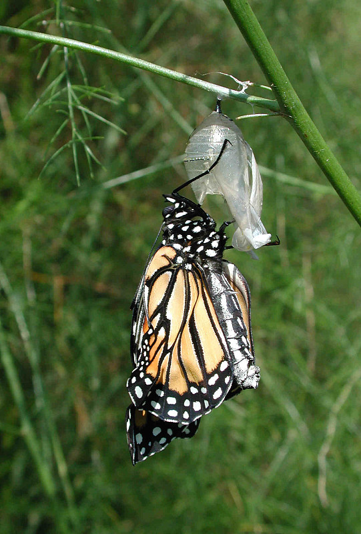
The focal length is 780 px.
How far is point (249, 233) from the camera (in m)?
0.126
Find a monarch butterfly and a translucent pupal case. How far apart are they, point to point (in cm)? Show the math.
Monarch butterfly: pixel (185, 332), depth ≈ 14.6 cm
Translucent pupal case: pixel (228, 176), depth ≈ 12.8 cm
Difference in the image plane ≈ 2.8 cm
Depth difference = 14.6 − 12.8 = 1.8 cm
Total distance = √(difference in the image plane² + depth difference²) = √(2.8² + 1.8²) = 3.3 cm
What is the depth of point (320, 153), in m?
0.100
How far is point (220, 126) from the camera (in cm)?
12.6
